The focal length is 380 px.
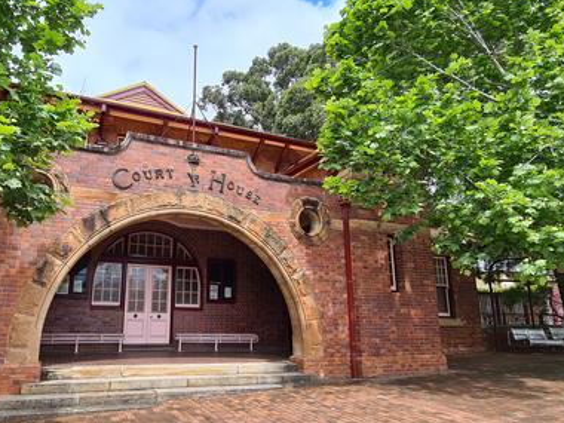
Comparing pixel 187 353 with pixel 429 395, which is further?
pixel 187 353

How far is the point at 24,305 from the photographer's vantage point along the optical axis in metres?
5.34

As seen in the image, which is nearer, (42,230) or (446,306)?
(42,230)

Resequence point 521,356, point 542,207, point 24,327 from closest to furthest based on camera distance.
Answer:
point 24,327, point 542,207, point 521,356

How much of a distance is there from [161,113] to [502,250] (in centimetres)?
799

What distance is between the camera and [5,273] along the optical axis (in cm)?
532

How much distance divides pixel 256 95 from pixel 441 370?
69.6 feet

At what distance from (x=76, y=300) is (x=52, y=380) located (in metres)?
3.80

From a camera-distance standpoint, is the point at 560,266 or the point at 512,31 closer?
the point at 560,266

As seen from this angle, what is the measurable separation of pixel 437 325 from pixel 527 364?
143 inches

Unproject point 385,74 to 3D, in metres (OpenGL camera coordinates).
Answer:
(2.10, 2.95, -9.01)

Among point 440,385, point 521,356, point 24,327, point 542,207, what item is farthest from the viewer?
point 521,356

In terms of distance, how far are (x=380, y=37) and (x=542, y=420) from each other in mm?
7322

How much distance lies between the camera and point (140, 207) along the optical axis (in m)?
6.71

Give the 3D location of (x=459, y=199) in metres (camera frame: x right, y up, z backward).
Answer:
(3.03, 0.18, -7.52)

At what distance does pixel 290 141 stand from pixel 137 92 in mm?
6021

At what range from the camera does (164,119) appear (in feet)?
31.5

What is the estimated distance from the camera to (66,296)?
8.74 metres

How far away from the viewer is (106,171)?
21.5ft

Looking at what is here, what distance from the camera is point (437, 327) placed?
994cm

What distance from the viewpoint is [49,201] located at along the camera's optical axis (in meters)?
4.48

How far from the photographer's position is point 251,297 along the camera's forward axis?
11.2 m

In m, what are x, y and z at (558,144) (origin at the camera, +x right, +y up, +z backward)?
(4.30, 1.04, -7.18)
